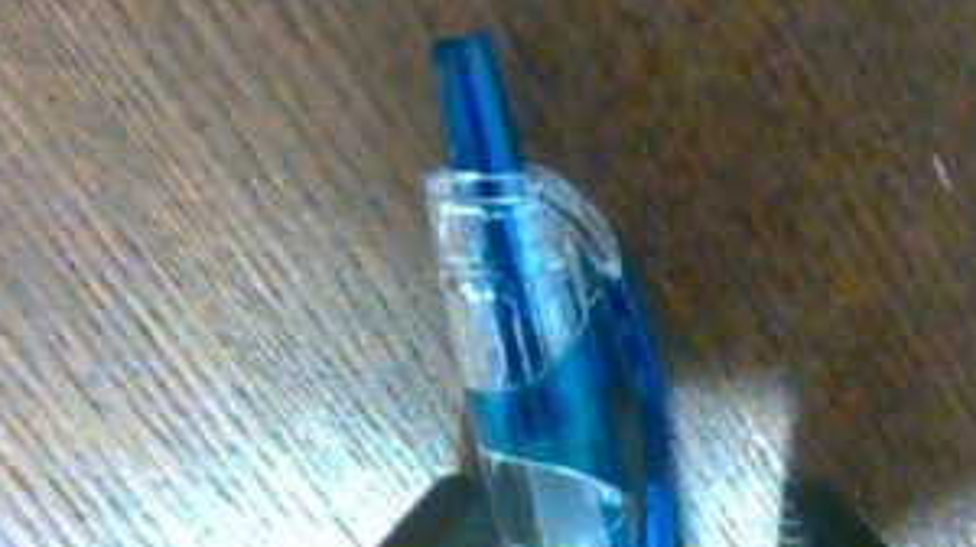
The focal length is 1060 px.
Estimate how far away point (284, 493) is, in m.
0.099
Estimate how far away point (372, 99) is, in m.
0.091
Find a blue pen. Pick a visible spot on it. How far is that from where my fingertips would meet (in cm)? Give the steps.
Where the fingertips would meet: at (635, 524), depth ~ 9.5 cm
Blue pen: at (541, 307), depth ~ 8.5 cm
Forward = object depth - fingertip depth = 8.5 - 9.5 = -1.0 cm
Right of the fingertips ~ -0.8 cm
Down from the fingertips ~ -2.1 cm
Distance = sqrt(forward**2 + right**2 + down**2) = sqrt((-1.0)**2 + (-0.8)**2 + (-2.1)**2) = 2.5 cm
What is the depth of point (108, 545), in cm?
10.0
